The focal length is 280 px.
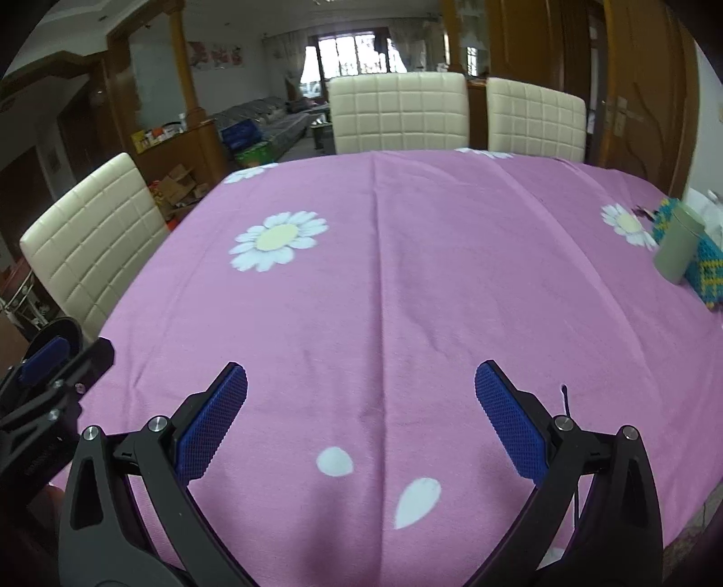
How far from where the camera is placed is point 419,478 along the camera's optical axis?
0.484ft

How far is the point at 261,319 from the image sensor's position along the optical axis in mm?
263

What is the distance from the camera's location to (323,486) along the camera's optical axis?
149 millimetres

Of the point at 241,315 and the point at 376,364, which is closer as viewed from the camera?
the point at 376,364

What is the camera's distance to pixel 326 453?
0.166 metres

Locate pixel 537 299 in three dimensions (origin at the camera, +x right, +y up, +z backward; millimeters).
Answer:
(177, -8, -240)

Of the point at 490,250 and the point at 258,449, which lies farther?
the point at 490,250

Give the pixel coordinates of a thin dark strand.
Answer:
(565, 398)

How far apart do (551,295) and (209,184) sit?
99.66 inches

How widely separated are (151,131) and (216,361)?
2.894 m

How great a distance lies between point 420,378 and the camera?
20.2cm

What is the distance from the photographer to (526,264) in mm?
276

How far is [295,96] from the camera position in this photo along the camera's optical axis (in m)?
4.664

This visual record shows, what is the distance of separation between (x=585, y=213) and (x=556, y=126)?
0.548 meters

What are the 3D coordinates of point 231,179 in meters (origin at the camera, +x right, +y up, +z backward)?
(-0.328, 0.284, -0.615)

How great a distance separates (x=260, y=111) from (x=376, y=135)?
4.360 metres

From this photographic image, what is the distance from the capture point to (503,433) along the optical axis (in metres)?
0.081

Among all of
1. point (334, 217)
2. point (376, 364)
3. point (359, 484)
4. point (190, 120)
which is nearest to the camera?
point (359, 484)
